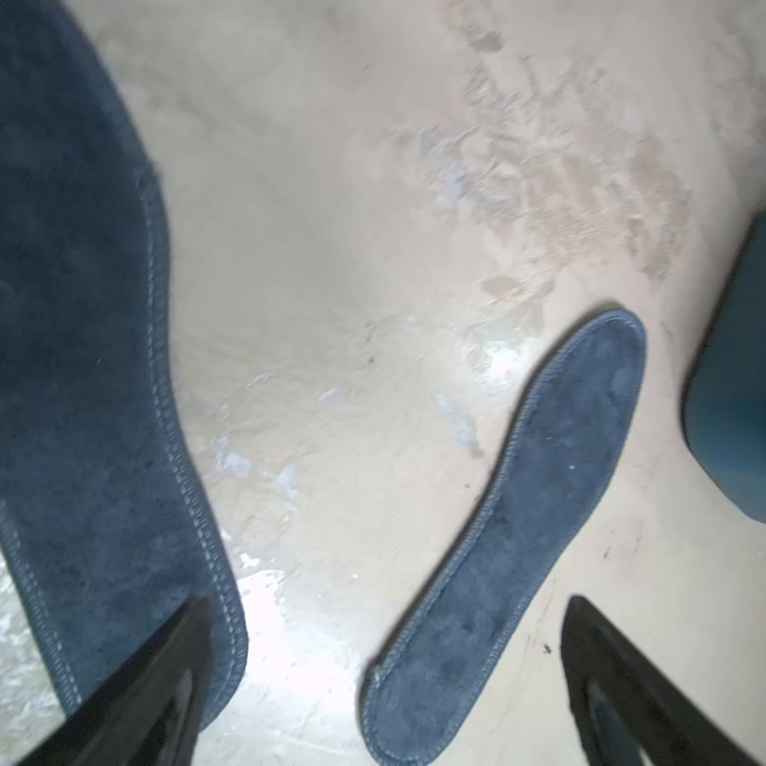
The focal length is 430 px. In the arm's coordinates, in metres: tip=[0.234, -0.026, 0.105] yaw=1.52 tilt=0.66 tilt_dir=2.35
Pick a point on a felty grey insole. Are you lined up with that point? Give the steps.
Felty grey insole: pixel (429, 676)
Spot straight below the gripper: (286, 502)
Error right in the picture ≈ 0.066 m
Error up in the picture ≈ -0.086 m
Picture right, in the arm's axes = (cos(yaw), sin(yaw)) = (cos(1.52), sin(1.52)) = (0.051, 0.999)
Picture up, in the arm's axes = (-sin(yaw), cos(yaw)) = (-0.999, 0.051)
Move = error right × picture right + error up × picture up = 0.066 × (0.051, 0.999) + (-0.086) × (-0.999, 0.051) = (0.089, 0.062) m
New position = tip + move = (0.234, -0.026) + (0.089, 0.062) = (0.323, 0.036) m
Length of the move = √(0.089² + 0.062²) = 0.108 m
Lined up (within 0.02 m)? 0.108 ≥ 0.02, so no
